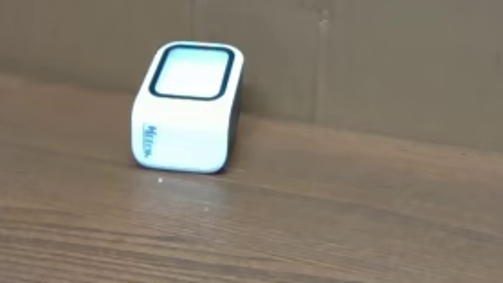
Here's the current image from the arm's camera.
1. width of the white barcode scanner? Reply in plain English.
Width-wise, the white barcode scanner comes in at 9.2 cm.
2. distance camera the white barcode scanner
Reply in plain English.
The white barcode scanner sits 51.6 cm from the camera.
